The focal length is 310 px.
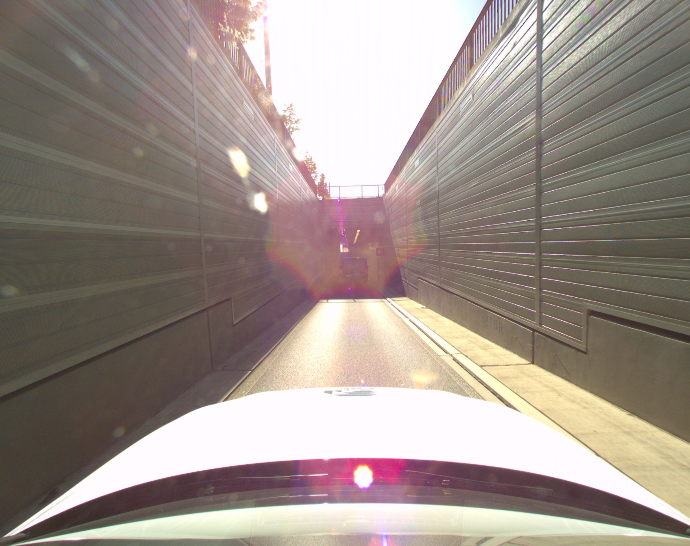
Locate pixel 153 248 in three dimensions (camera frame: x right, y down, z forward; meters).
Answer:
(-2.10, -0.26, 3.43)

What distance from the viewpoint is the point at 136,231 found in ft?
10.3

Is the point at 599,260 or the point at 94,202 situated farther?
the point at 599,260

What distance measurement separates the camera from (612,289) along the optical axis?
128 inches

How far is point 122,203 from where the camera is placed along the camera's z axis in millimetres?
2919

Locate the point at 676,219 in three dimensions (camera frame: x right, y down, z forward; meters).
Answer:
(2.77, -0.44, 2.60)

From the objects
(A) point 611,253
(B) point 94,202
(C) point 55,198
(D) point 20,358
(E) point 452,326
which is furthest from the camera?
(E) point 452,326

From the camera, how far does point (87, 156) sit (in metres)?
2.53

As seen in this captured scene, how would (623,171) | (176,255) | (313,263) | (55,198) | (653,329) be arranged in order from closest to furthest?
(55,198) → (653,329) → (623,171) → (176,255) → (313,263)

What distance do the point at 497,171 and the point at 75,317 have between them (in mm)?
6197

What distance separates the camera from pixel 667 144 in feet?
8.65

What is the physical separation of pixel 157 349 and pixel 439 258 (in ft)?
25.8

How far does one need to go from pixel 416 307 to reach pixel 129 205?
31.5ft

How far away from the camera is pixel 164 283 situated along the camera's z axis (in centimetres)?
360

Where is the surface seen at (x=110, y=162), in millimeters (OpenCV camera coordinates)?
(-2116, -980, 2802)

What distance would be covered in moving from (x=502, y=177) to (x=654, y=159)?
2.75 metres

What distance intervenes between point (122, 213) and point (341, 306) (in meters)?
9.79

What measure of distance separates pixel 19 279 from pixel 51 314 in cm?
32

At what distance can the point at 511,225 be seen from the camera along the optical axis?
5175 mm

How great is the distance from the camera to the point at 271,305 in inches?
329

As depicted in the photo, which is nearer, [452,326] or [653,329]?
[653,329]

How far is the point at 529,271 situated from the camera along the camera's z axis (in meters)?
4.71

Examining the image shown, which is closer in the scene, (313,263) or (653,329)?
(653,329)
